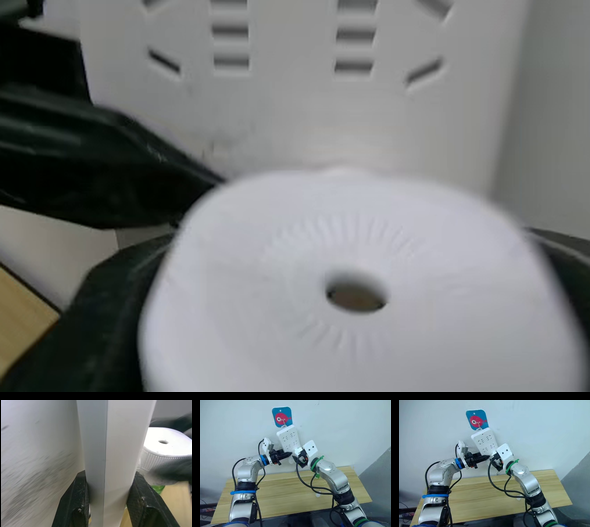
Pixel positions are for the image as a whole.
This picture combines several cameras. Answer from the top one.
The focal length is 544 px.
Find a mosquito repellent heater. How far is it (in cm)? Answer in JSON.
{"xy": [357, 346], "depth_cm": 6.6}
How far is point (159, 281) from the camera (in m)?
0.073
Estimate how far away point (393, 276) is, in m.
0.076
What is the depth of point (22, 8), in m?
0.142
